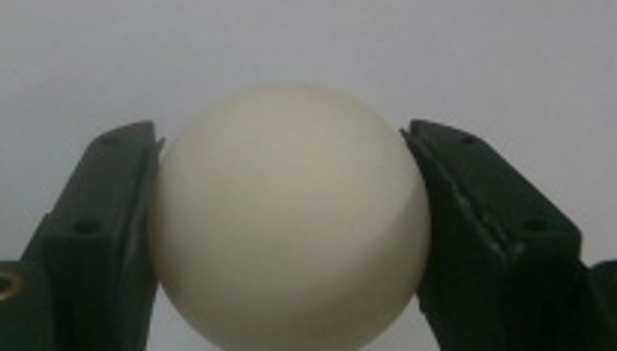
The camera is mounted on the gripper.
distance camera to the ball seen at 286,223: 68 millimeters.
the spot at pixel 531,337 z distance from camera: 75 millimeters.
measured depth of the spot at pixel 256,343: 81 millimeters.
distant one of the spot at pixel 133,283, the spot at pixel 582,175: The spot at pixel 582,175.
